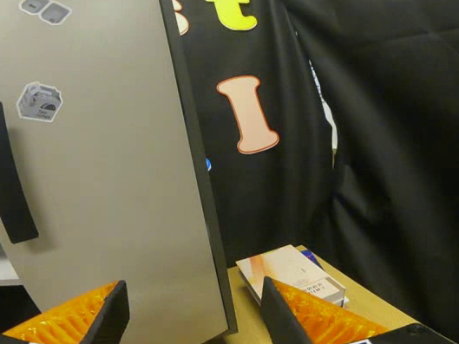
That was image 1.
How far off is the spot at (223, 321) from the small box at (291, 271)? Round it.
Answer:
27 cm
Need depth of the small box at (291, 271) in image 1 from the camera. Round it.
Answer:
62 cm
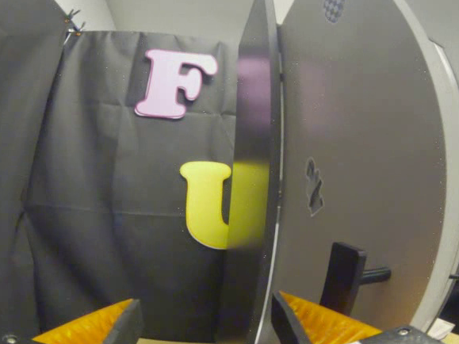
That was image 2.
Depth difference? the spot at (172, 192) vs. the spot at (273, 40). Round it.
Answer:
47 cm
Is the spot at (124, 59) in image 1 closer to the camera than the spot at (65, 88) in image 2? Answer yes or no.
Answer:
Yes
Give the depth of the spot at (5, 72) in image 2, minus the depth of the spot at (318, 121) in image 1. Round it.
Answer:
-52 cm
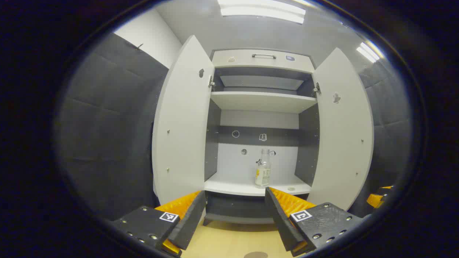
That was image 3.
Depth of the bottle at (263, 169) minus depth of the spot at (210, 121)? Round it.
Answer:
-10 cm
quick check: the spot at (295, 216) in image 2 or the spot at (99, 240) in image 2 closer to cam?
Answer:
The spot at (295, 216) in image 2
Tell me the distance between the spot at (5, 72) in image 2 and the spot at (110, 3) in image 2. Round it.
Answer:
227 cm
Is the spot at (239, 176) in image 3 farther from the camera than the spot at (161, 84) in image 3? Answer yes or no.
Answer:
No
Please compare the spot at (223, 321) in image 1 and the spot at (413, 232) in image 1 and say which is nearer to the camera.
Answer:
The spot at (223, 321) in image 1
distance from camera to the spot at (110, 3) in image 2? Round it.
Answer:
191 cm
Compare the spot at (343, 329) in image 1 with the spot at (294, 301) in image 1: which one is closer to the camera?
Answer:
The spot at (343, 329) in image 1
